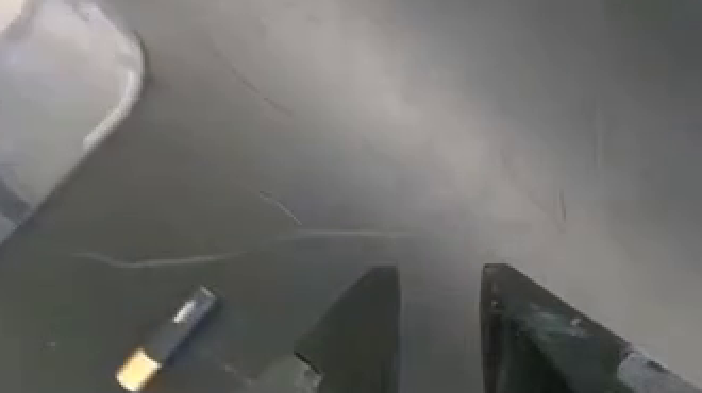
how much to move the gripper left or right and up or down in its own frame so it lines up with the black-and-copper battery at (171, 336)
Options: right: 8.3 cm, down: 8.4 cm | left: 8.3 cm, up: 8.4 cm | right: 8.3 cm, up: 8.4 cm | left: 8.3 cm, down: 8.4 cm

left: 8.3 cm, down: 8.4 cm

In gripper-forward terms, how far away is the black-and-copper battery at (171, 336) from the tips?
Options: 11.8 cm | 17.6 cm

11.8 cm

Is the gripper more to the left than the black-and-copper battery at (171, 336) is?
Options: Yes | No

No

